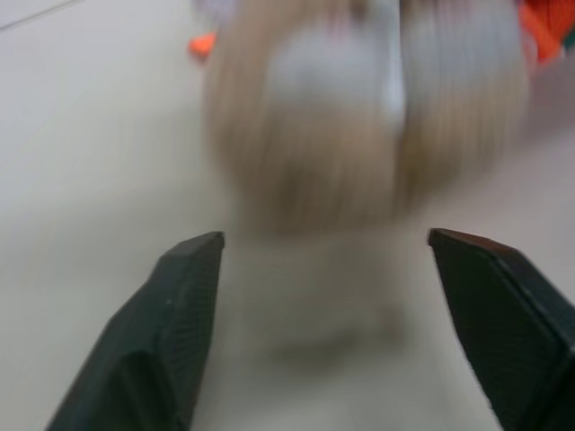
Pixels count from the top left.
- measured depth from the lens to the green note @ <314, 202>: not in this picture
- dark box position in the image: not in view
